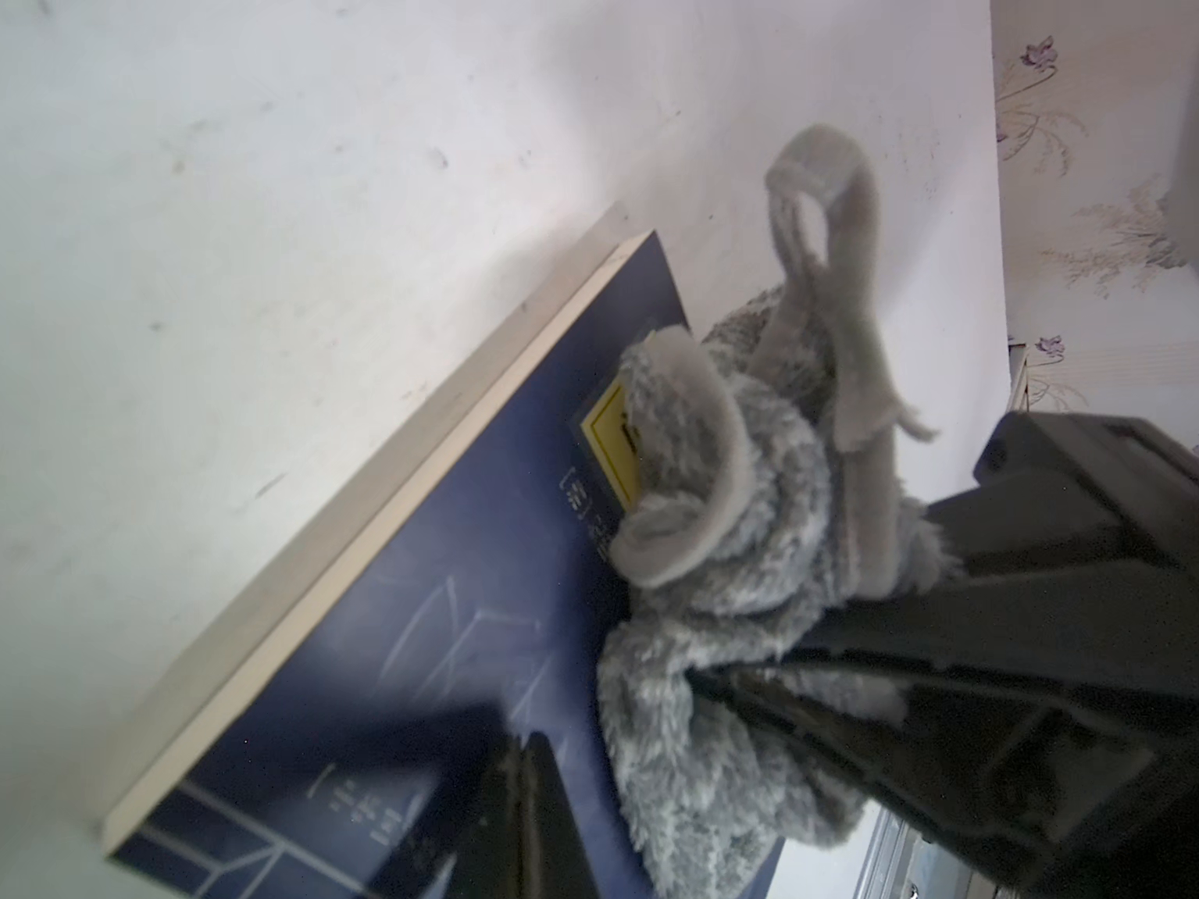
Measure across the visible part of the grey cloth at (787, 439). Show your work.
Actual size ≈ 15.2 cm
Edges: (754, 873), (811, 128)
Apparent size = √((811 − 754)² + (873 − 128)²) = 747 px
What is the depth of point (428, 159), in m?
0.086
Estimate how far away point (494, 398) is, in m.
0.095
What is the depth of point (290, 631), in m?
0.075
